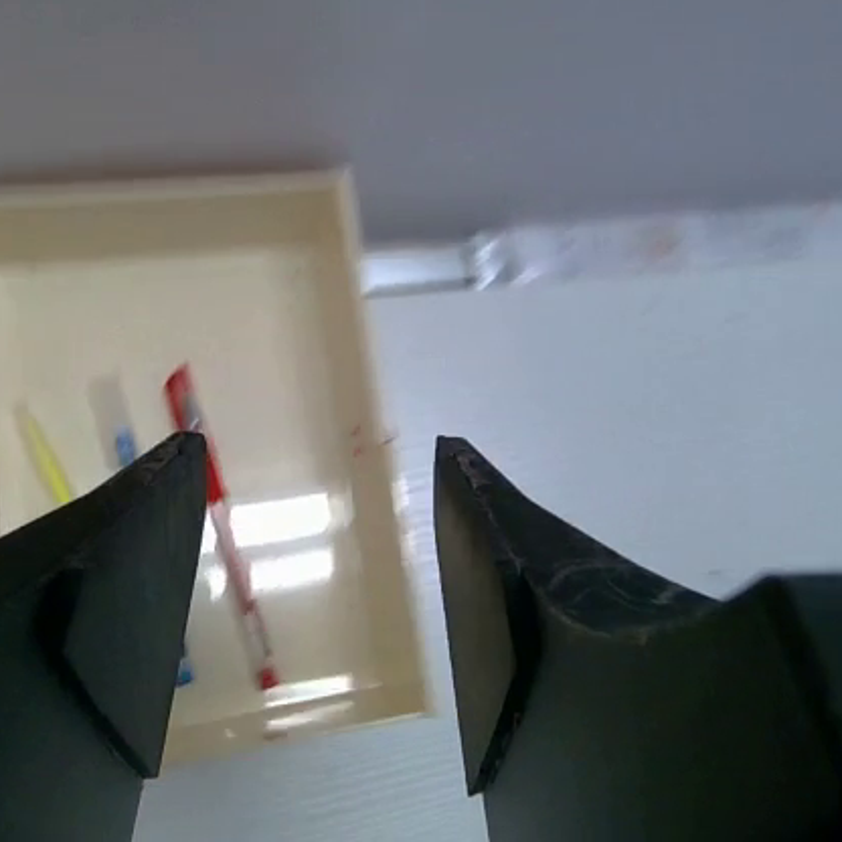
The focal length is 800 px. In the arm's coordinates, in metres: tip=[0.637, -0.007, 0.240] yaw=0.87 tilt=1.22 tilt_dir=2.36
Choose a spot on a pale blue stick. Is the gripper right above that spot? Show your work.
Pale blue stick: at (110, 417)
Spot straight below the gripper: (236, 556)
Error right in the image: about -0.061 m
Error up in the image: about 0.061 m
Image right, in the arm's axes = (cos(yaw), sin(yaw)) = (cos(0.87), sin(0.87)) = (0.645, 0.764)
Image up, in the arm's axes = (-sin(yaw), cos(yaw)) = (-0.764, 0.645)
Move = error right * image right + error up * image up = -0.061 * (0.645, 0.764) + 0.061 * (-0.764, 0.645) = (-0.086, -0.007) m
Target = tip + move = (0.637, -0.007) + (-0.086, -0.007) = (0.551, -0.014) m
Length of the move = sqrt((-0.086)^2 + (-0.007)^2) = 0.086 m
Lined up (within 0.02 m)? 0.086 >= 0.02, so no
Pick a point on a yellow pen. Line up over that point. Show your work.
Yellow pen: at (41, 456)
Spot straight below the gripper: (236, 556)
Error right in the image: about -0.089 m
Error up in the image: about 0.042 m
Image right, in the arm's axes = (cos(yaw), sin(yaw)) = (cos(0.87), sin(0.87)) = (0.645, 0.764)
Image up, in the arm's axes = (-sin(yaw), cos(yaw)) = (-0.764, 0.645)
Move = error right * image right + error up * image up = -0.089 * (0.645, 0.764) + 0.042 * (-0.764, 0.645) = (-0.089, -0.041) m
Target = tip + move = (0.637, -0.007) + (-0.089, -0.041) = (0.548, -0.048) m
Length of the move = sqrt((-0.089)^2 + (-0.041)^2) = 0.098 m
Lined up to begin with (within 0.02 m)? 0.098 >= 0.02, so no
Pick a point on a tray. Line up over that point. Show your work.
Tray: at (148, 189)
Spot straight below the gripper: (236, 556)
Error right in the image: about -0.047 m
Error up in the image: about 0.143 m
Image right, in the arm's axes = (cos(yaw), sin(yaw)) = (cos(0.87), sin(0.87)) = (0.645, 0.764)
Image up, in the arm's axes = (-sin(yaw), cos(yaw)) = (-0.764, 0.645)
Move = error right * image right + error up * image up = -0.047 * (0.645, 0.764) + 0.143 * (-0.764, 0.645) = (-0.140, 0.056) m
Target = tip + move = (0.637, -0.007) + (-0.140, 0.056) = (0.497, 0.049) m
Length of the move = sqrt((-0.140)^2 + 0.056^2) = 0.151 m
Lined up to begin with (within 0.02 m)? 0.151 >= 0.02, so no
